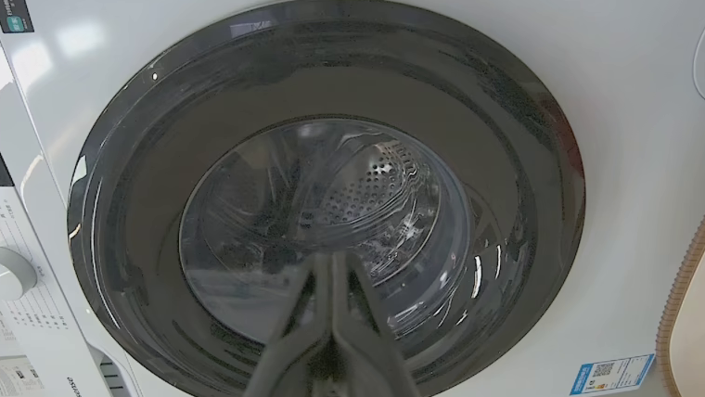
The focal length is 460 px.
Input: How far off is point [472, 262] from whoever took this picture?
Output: roughly 19.4 inches
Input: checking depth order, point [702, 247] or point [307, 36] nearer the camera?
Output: point [307, 36]
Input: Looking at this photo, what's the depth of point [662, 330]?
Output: roughly 17.7 inches
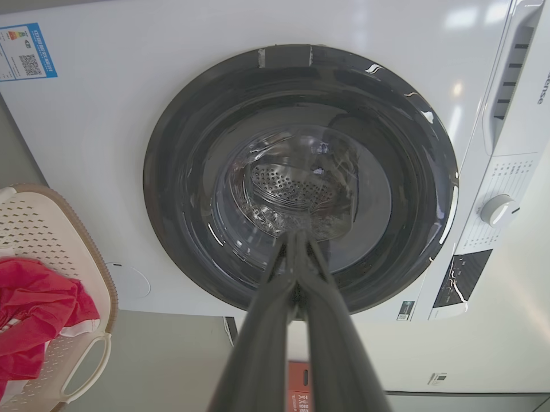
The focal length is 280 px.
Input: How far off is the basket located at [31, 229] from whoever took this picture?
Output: roughly 17.1 inches
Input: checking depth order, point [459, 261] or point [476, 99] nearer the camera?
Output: point [476, 99]
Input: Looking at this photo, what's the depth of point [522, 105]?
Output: roughly 13.1 inches
